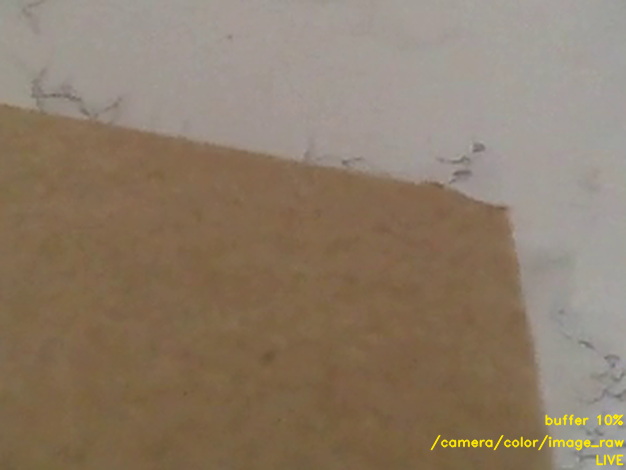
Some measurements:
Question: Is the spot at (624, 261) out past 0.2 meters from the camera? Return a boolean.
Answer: true

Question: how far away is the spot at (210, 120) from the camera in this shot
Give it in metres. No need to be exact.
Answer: 0.27

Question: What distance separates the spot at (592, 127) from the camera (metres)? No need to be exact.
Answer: 0.27

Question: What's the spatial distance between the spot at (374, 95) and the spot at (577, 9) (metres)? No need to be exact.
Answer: 0.07

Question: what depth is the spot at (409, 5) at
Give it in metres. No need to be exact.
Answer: 0.28

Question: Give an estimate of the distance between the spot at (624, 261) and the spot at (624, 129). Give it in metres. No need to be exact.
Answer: 0.04

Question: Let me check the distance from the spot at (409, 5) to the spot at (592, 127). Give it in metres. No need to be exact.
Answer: 0.07

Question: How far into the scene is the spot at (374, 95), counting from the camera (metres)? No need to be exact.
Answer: 0.27

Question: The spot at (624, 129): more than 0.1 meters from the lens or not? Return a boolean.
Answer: true

